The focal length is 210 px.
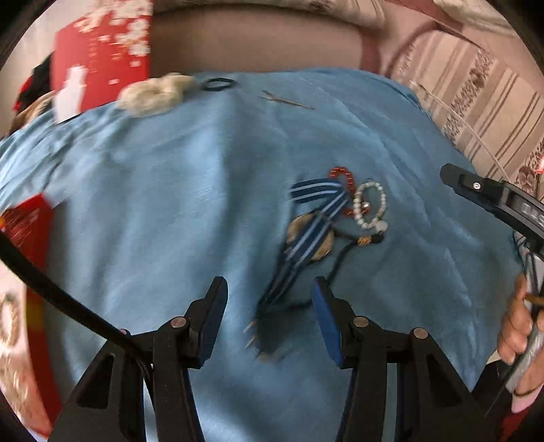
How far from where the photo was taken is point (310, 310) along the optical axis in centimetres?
14.5

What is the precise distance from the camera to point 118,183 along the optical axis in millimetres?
172

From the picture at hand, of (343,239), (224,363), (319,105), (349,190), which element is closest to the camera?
(224,363)

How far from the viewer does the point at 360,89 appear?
38.0 centimetres

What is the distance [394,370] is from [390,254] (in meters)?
0.11

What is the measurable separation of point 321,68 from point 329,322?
0.57 m

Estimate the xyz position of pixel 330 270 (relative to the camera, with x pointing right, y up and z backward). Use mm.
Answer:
(49, -34, -163)

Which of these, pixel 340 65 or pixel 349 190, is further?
pixel 340 65

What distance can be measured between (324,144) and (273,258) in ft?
0.55

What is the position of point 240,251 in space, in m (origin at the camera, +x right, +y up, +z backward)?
(-0.023, -0.018, -0.161)

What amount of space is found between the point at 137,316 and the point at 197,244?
7.5cm

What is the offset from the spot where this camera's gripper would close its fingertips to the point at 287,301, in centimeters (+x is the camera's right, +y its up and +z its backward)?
(1.2, -1.9, -1.6)

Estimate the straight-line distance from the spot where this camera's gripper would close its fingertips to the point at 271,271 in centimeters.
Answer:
2.6

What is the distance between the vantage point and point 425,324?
0.14m

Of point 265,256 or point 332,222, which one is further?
point 332,222

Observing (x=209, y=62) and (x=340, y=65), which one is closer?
(x=209, y=62)

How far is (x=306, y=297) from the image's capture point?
15.0 centimetres

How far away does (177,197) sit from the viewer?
0.576ft

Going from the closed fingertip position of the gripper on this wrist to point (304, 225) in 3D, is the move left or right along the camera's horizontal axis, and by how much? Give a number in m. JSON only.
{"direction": "right", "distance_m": 0.030}

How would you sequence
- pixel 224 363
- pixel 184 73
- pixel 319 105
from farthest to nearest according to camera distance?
pixel 184 73, pixel 319 105, pixel 224 363

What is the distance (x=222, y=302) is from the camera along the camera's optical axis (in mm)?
102

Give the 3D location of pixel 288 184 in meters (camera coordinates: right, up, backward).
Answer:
(0.017, 0.043, -0.202)

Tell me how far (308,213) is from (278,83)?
0.30 meters

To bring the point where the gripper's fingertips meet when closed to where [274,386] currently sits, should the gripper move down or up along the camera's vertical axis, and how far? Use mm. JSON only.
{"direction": "down", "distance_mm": 73}

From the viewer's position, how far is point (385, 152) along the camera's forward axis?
0.818 feet

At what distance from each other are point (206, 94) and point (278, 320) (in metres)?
0.33

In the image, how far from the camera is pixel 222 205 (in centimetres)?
17.7
